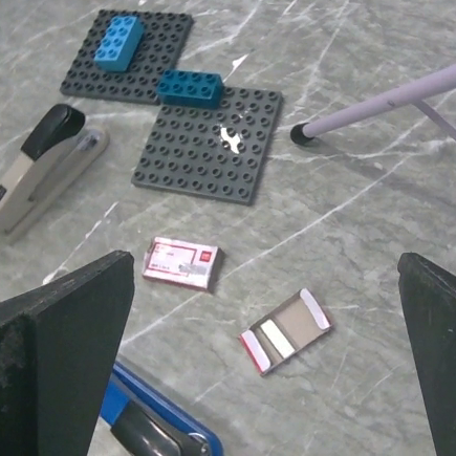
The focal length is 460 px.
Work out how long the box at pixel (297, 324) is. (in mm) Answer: 69 millimetres
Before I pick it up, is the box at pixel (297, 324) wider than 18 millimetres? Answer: yes
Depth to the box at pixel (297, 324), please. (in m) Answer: 0.382 metres
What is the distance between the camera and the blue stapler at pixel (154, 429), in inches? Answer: 12.3 inches
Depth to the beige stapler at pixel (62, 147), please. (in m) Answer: 0.454 metres
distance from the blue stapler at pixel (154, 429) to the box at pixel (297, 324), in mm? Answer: 134 millimetres
